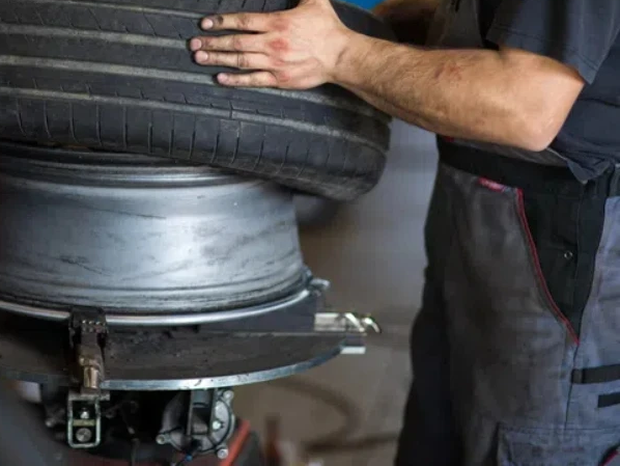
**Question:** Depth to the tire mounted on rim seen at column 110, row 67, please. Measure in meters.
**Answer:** 2.16 m.

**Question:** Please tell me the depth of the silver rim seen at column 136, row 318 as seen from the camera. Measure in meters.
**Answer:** 2.32 m.

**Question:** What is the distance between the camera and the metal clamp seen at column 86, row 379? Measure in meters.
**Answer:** 2.15 m.

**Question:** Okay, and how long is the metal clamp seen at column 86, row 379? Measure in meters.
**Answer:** 0.17 m.

